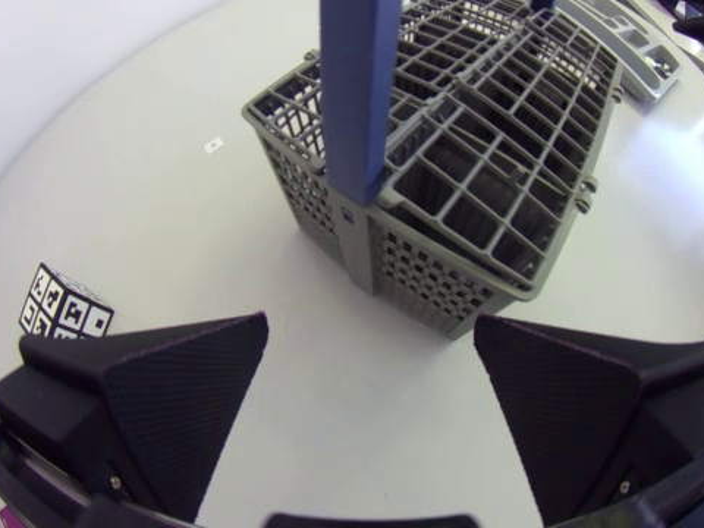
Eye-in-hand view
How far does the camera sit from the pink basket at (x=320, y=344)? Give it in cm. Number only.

no pink basket in view

For this image, determine the depth of the spot at pixel (x=374, y=483). Give it in cm. Number only.

17.8

What's the depth of the spot at pixel (x=311, y=515) in this frame? Give it in cm. Number only.

17.1

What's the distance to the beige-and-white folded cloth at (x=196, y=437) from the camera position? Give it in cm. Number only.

no beige-and-white folded cloth visible

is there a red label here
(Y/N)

N

Where in the image can you see the basket?

(x=458, y=163)

